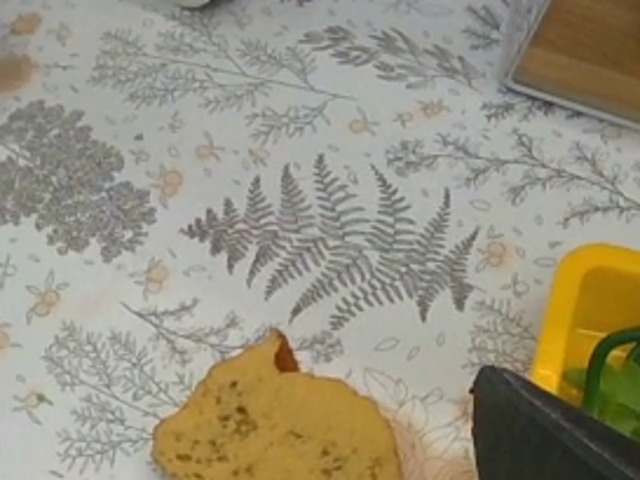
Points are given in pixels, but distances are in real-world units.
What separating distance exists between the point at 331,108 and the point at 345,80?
2.1 centimetres

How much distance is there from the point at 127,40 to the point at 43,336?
0.655 ft

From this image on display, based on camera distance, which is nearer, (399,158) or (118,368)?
(118,368)

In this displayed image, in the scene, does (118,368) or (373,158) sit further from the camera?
(373,158)

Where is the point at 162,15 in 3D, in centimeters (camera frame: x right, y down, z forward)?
(-10.0, -14.2, 57.9)

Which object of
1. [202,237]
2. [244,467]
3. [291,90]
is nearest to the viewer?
[244,467]

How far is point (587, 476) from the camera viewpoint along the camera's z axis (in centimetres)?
10.5

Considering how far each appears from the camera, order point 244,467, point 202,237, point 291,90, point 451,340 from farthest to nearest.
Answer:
1. point 291,90
2. point 202,237
3. point 451,340
4. point 244,467

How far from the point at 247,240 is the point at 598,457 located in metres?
0.400

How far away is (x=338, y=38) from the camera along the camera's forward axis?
556mm

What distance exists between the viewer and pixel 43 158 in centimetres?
53.6

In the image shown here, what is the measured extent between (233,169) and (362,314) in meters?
0.115

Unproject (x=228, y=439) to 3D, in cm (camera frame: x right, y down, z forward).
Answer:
(-4.3, 9.2, 42.3)

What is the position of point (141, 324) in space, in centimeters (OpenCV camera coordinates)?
(-9.5, 4.5, 48.1)

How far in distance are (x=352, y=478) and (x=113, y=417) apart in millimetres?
129

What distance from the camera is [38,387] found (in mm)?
468

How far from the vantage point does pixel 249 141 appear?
52.8cm

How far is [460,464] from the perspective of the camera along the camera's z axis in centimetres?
43.4

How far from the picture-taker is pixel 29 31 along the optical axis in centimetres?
58.4

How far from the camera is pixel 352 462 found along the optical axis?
16.30 inches

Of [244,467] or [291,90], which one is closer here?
[244,467]

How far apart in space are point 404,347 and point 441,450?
0.054 m

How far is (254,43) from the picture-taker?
0.560 meters
